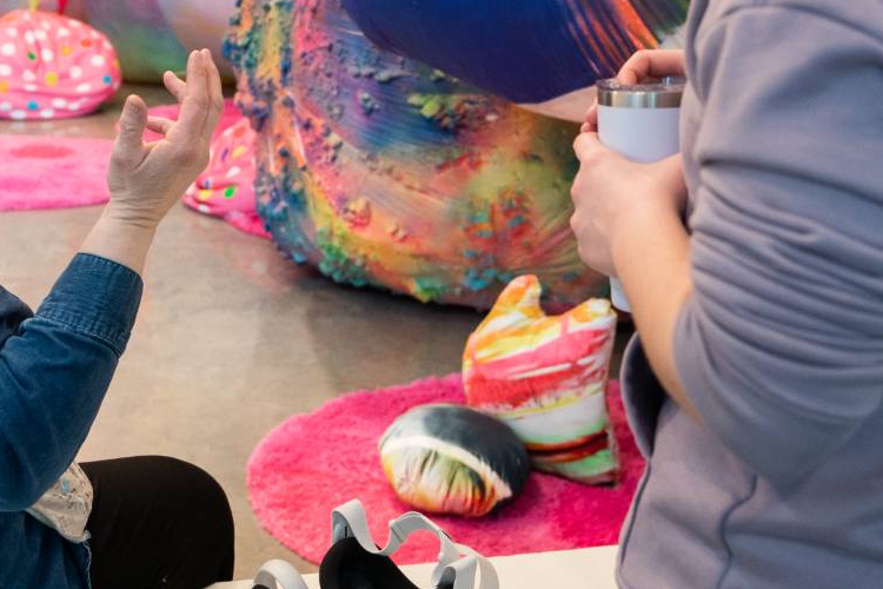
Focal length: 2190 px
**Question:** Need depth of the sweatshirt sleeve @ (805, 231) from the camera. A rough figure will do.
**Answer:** 1.3 m

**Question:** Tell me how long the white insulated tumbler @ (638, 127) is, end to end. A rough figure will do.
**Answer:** 0.2 m

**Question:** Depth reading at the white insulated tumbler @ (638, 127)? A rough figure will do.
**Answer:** 1.7 m

